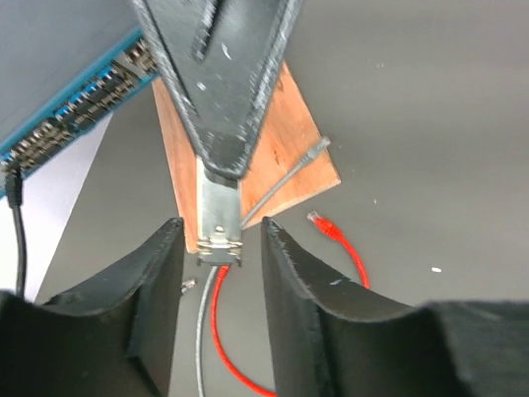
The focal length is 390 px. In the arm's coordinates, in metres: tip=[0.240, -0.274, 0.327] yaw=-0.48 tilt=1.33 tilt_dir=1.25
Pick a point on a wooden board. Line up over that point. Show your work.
Wooden board: pixel (289, 132)
Going straight down, the gripper lands at: (394, 299)
Gap right in the picture ≈ -0.088 m
Gap up in the picture ≈ 0.209 m
Picture right, in the arm's axes = (cos(yaw), sin(yaw)) = (cos(-0.48), sin(-0.48)) = (0.887, -0.462)
Picture up, in the arm's axes = (-sin(yaw), cos(yaw)) = (0.462, 0.887)
Move = gap right × picture right + gap up × picture up = -0.088 × (0.887, -0.462) + 0.209 × (0.462, 0.887) = (0.019, 0.226) m
Goal = tip + move = (0.240, -0.274) + (0.019, 0.226) = (0.259, -0.048) m
Distance to move = √(0.019² + 0.226²) = 0.227 m
Lined up to begin with (within 0.02 m)? 0.227 ≥ 0.02, so no
